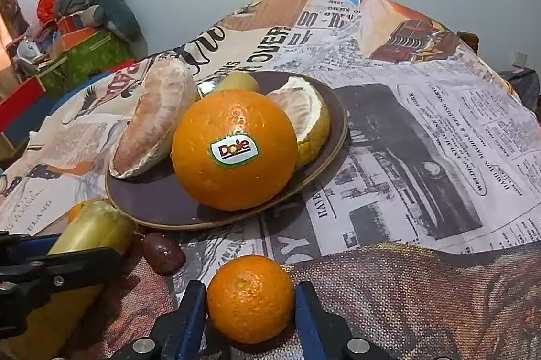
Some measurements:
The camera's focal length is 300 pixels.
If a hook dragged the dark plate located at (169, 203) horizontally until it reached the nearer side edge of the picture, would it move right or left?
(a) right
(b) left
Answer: (b)
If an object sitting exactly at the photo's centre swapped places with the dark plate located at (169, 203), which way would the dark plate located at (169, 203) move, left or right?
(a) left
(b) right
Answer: (b)
